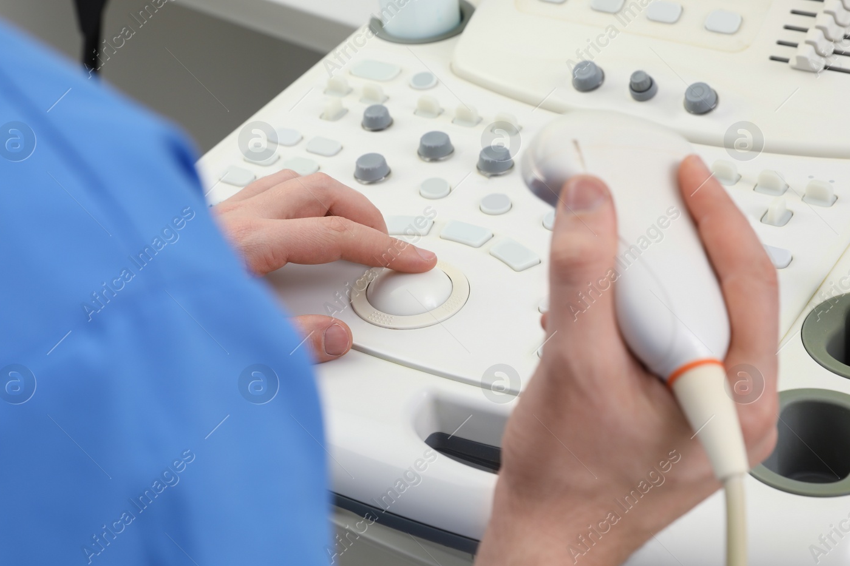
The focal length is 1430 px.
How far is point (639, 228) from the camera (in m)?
0.52
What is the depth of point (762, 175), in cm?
71.6
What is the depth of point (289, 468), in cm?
38.1
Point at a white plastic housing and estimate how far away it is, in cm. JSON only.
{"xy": [646, 232], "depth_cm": 51.6}
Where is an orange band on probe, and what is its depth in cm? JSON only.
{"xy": [690, 367], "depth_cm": 48.9}
